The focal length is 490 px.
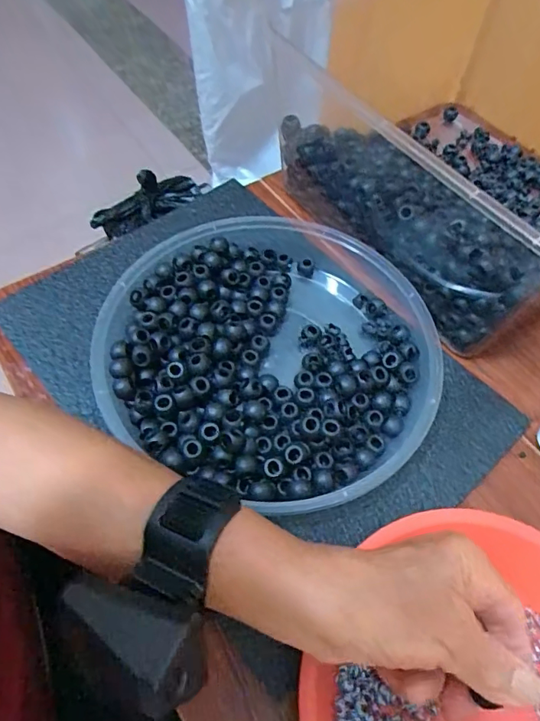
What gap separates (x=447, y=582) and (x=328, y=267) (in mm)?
269

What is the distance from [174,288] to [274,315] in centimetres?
8.0

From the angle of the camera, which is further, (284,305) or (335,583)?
(284,305)

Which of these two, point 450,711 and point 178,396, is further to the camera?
point 178,396

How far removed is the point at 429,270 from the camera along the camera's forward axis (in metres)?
0.365

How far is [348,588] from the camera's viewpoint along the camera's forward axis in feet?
0.662

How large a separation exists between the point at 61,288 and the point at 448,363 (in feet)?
1.019

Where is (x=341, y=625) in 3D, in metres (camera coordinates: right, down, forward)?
(0.029, 0.107, 0.197)

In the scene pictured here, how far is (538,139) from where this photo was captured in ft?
1.806

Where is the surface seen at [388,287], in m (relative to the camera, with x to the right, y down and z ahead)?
(0.097, -0.060, 0.400)

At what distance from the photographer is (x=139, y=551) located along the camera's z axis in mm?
230

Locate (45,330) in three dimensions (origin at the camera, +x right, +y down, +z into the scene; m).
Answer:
(-0.170, -0.023, 0.370)

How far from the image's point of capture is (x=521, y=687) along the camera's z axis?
0.217 meters

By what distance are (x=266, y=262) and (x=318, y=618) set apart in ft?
0.919

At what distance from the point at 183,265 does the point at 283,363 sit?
0.109 meters

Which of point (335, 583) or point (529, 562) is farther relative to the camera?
point (529, 562)

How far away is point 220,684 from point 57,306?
28.4 cm

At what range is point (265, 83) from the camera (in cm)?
87.6

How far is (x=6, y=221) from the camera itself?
151.5 centimetres

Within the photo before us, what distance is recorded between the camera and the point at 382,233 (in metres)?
0.385

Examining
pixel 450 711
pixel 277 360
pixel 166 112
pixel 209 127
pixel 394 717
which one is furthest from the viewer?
pixel 166 112

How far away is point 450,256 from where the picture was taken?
34.1 centimetres

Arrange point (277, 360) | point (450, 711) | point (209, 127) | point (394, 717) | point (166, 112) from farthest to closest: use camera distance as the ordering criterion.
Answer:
point (166, 112)
point (209, 127)
point (277, 360)
point (394, 717)
point (450, 711)
